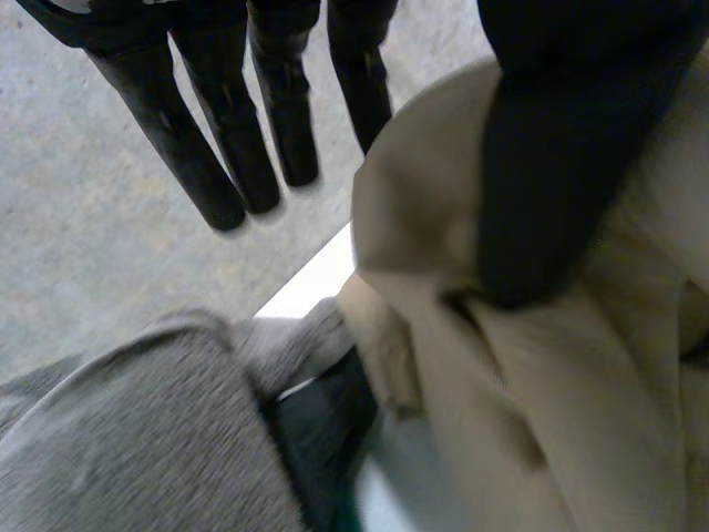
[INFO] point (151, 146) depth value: 47.8 centimetres
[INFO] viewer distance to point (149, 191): 48.7 centimetres
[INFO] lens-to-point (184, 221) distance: 50.6 centimetres
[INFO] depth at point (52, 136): 44.6 centimetres
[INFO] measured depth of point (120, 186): 47.6 centimetres
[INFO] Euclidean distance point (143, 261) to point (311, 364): 34.7 centimetres
